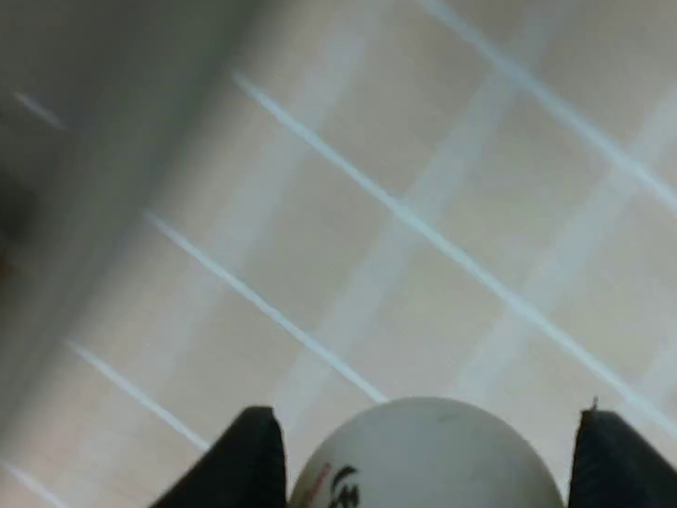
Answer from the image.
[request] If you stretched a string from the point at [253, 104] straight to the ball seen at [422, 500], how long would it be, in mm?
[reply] 174mm
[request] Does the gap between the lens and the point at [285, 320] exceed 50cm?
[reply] No
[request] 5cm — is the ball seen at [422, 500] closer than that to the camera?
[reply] No
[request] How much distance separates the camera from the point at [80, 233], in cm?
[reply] 20.2cm
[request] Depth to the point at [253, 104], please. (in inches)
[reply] 9.8in
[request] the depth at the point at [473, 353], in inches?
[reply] 9.6in
